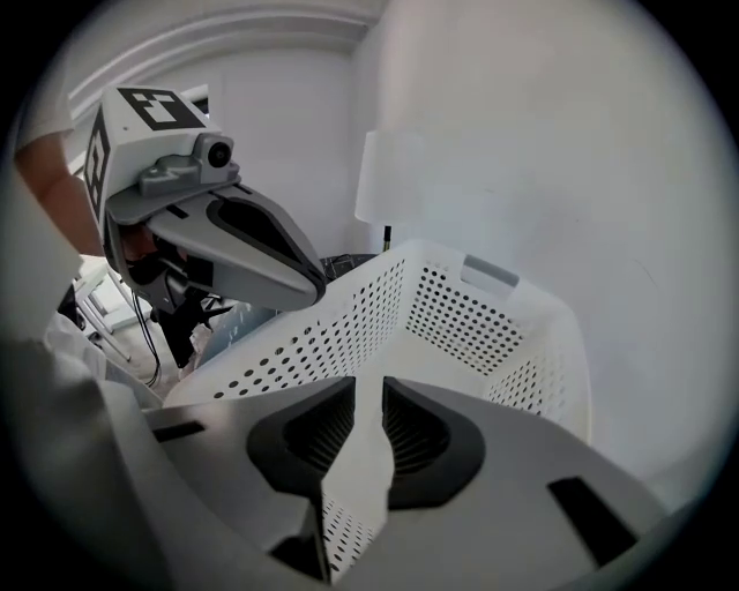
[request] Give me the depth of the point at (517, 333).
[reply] 21.5 cm.
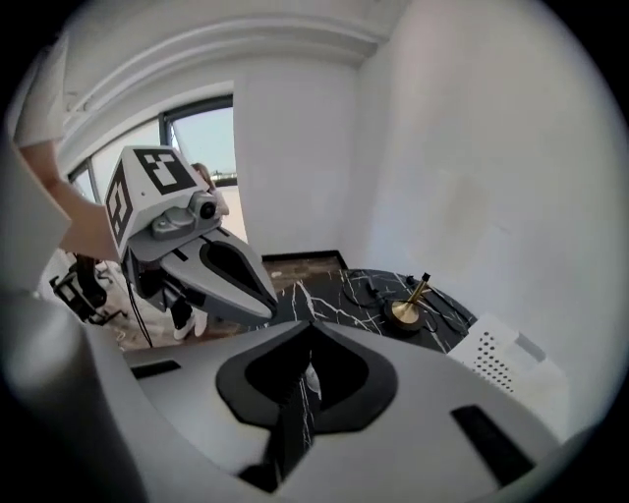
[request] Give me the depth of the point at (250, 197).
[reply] 133.9 cm.
